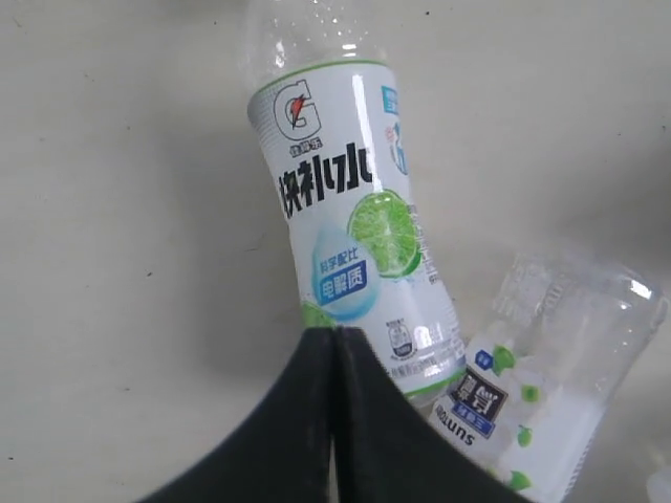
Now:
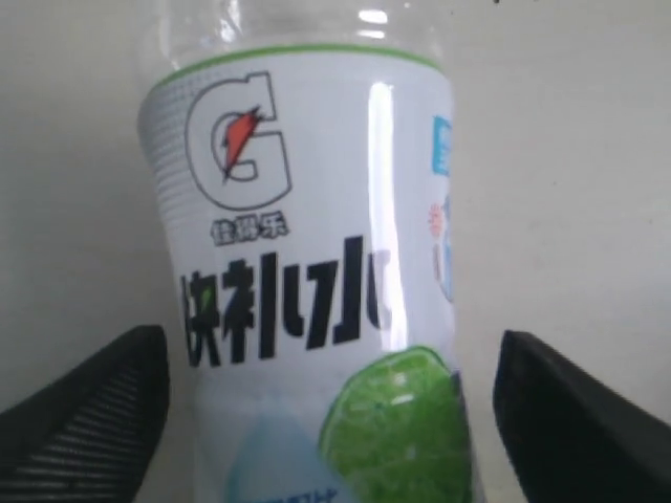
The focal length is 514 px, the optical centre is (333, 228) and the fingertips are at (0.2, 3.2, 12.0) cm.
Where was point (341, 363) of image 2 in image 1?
[352, 197]
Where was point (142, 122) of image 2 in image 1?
[249, 112]
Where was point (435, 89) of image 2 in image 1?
[382, 74]
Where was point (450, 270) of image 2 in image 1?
[403, 160]
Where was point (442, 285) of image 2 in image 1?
[397, 164]
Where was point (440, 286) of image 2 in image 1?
[396, 164]
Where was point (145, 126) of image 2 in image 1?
[251, 113]
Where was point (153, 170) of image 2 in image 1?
[258, 132]
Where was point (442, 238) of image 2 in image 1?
[395, 143]
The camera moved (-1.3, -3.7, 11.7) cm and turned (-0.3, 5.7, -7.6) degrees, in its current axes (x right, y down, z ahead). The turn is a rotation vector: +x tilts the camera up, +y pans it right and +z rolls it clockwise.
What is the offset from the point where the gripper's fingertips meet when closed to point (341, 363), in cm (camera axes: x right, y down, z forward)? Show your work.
Same point in image 1: (352, 197)
Lens distortion: small
Corrected for the turn = (352, 197) rotated by (0.3, -5.7, 7.6) degrees = (305, 194)
Parallax in y = 194 − 363 = -169 px
Pixels from centre = 194 − 228 = -34 px
Depth = (focal length × move down − pixels from centre × move ahead) ÷ parallax = (514 × (-3.7) − (-34) × 11.7) ÷ (-169) = (-1901.8 − (-397.8)) ÷ (-169) = -1504 ÷ (-169) = 8.9 cm
Right of the camera = (x − centre x) × depth ÷ focal length = (341 − 333) × 8.9 ÷ 514 = 0.1 cm
Down from the camera = (y − centre y) × depth ÷ focal length = (363 − 228) × 8.9 ÷ 514 = 2.3 cm
Offset = (right, down, depth) − fingertips = (0.1, 2.3, 8.9) − (0.2, 3.2, 12.0) = (-0.1, -0.9, -3.1) cm
If I closed now, would that point be between the fingertips? no
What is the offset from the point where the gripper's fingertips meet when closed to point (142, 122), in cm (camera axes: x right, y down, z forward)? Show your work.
Same point in image 1: (249, 112)
Lens distortion: small
Corrected for the turn = (249, 112) rotated by (0.3, -5.7, 7.6) degrees = (212, 93)
Parallax in x = 212 − 142 = 70 px
Pixels from centre = 212 − 333 = -121 px
Depth = (focal length × move right − pixels from centre × move ahead) ÷ parallax = (514 × (-1.3) − (-121) × 11.7) ÷ 70 = (-668.2 − (-1415.7)) ÷ 70 = 747.5 ÷ 70 = 10.7 cm
Right of the camera = (x − centre x) × depth ÷ focal length = (142 − 333) × 10.7 ÷ 514 = -4.0 cm
Down from the camera = (y − centre y) × depth ÷ focal length = (122 − 228) × 10.7 ÷ 514 = -2.2 cm
Offset = (right, down, depth) − fingertips = (-4.0, -2.2, 10.7) − (0.2, 3.2, 12.0) = (-4.2, -5.4, -1.3) cm
If I closed now, would that point be between the fingertips? no
